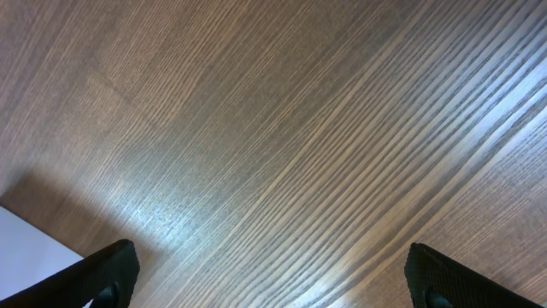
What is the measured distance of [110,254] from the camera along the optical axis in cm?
8.0

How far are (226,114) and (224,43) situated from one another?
0.221ft

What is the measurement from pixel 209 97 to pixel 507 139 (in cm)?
28.2

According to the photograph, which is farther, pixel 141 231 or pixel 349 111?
pixel 141 231

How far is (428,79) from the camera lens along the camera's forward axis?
250 mm

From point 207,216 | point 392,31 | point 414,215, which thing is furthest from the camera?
point 207,216

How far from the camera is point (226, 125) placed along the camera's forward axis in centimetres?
27.9

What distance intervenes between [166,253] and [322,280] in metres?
0.178

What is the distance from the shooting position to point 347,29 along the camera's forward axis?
0.820 feet

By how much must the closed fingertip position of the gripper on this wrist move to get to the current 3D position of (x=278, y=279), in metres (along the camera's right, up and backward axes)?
(0.008, -0.104, -0.210)

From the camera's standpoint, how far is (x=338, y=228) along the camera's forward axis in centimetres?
28.6

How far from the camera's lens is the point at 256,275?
0.307 m

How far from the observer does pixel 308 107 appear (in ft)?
0.875

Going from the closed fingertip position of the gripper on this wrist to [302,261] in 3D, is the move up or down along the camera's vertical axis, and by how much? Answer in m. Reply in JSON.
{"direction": "down", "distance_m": 0.082}

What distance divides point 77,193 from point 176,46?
0.668 feet

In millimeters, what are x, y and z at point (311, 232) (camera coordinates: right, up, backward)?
(42, -83, -290)

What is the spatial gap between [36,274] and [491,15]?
20.21 inches

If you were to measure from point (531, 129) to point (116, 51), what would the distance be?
1.313ft

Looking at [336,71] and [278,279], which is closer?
[336,71]

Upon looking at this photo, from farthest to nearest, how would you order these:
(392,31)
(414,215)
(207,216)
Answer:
1. (207,216)
2. (414,215)
3. (392,31)

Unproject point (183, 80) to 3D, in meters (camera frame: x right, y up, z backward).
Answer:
(-0.087, 0.072, -0.276)

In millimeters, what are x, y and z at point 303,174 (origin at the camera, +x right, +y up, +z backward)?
(33, -21, -279)

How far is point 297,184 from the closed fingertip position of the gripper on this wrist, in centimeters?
18.9

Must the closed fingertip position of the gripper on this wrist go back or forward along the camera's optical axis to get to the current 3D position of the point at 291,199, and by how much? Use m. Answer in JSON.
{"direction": "forward", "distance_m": 0.191}

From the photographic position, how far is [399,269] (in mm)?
287

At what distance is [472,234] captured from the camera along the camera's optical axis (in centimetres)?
27.1

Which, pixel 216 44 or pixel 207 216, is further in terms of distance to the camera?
pixel 207 216
